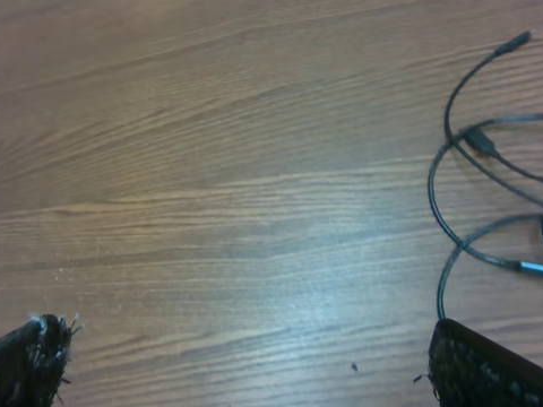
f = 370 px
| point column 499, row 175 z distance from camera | 37 centimeters |
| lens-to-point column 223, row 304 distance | 38 centimeters |
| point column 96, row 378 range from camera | 39 centimeters |
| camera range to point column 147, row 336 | 39 centimeters |
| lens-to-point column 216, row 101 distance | 47 centimeters |
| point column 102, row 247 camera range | 43 centimeters |
